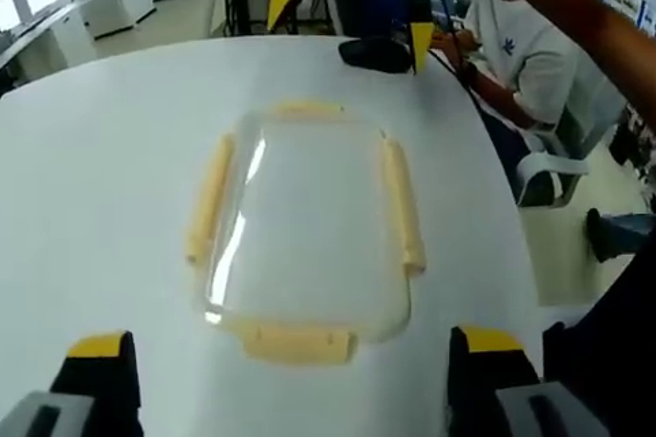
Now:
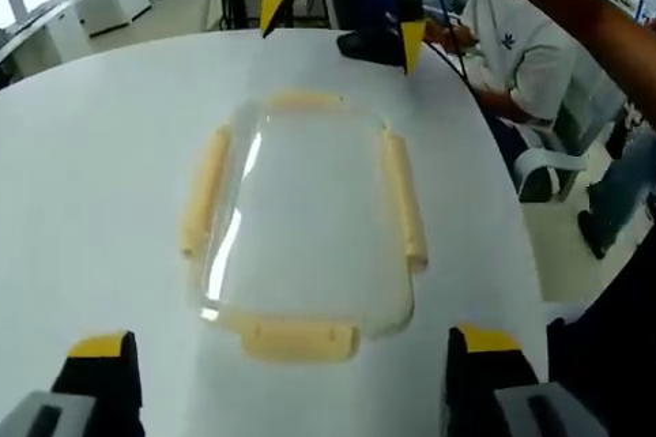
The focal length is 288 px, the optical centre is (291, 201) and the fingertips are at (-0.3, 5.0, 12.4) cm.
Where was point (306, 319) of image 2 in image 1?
[306, 324]
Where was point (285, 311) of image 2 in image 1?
[286, 315]
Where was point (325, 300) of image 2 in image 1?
[325, 305]
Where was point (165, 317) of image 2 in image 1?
[170, 321]
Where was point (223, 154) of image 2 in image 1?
[227, 163]
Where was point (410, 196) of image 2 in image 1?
[408, 204]
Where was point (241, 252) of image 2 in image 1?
[244, 258]
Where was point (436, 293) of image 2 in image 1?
[434, 298]
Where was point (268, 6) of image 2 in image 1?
[275, 5]
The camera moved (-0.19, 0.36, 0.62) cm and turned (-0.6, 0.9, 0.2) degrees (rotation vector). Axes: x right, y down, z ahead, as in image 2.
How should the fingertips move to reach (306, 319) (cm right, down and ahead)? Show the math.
Match in image 1: (306, 324)
Lens distortion: small
Corrected for the turn = (306, 324) rotated by (0.6, -0.9, -0.2) degrees = (302, 320)
Disparity in x = 302 - 306 = -4 px, too small to triangulate
Depth: about 16.1 cm
Right of the camera: about 0.9 cm
Down from the camera: about 7.0 cm
Offset = (right, down, depth) - fingertips = (0.9, 7.0, 16.1) - (-0.3, 5.0, 12.4) = (1.2, 2.0, 3.7) cm
Would closing now pinch that exact spot? no
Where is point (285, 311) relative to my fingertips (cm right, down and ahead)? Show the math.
Match in image 1: (286, 315)
Lens distortion: small
Corrected for the turn = (286, 315) rotated by (0.6, -0.9, -0.2) degrees = (282, 312)
Disparity in x = 282 - 285 = -3 px, too small to triangulate
Depth: about 16.4 cm
Right of the camera: about -0.3 cm
Down from the camera: about 6.6 cm
Offset = (right, down, depth) - fingertips = (-0.3, 6.6, 16.4) - (-0.3, 5.0, 12.4) = (0.0, 1.6, 4.0) cm
Would closing now pinch that exact spot? no
